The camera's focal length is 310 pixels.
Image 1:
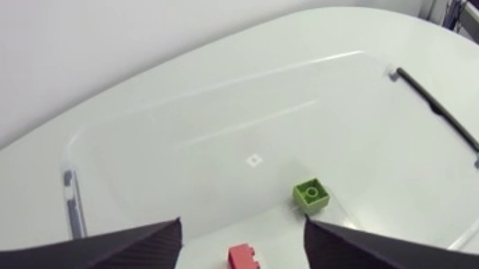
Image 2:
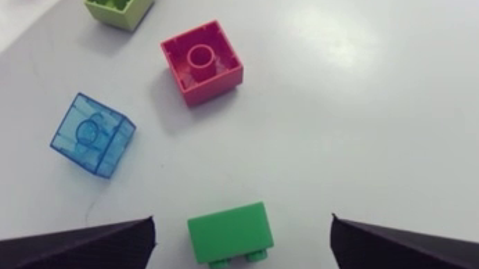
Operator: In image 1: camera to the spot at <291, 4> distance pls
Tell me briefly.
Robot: 27.6 in.
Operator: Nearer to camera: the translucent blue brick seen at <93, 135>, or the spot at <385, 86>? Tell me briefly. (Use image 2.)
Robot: The translucent blue brick seen at <93, 135>, I think.
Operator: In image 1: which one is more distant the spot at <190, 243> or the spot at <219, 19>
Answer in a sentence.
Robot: That's the spot at <219, 19>.
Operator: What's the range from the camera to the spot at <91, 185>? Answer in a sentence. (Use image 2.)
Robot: That's 6.1 in.
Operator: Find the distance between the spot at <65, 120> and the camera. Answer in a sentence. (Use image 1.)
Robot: The spot at <65, 120> sits about 17.7 in away.
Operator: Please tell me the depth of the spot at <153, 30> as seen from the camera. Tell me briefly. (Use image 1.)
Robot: Roughly 20.0 in.
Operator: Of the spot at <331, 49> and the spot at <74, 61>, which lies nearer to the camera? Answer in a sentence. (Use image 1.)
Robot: The nearer one is the spot at <74, 61>.
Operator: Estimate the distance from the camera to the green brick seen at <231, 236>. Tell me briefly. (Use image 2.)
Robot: 4.7 in, roughly.
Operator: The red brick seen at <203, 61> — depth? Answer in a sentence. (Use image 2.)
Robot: That's 6.3 in.
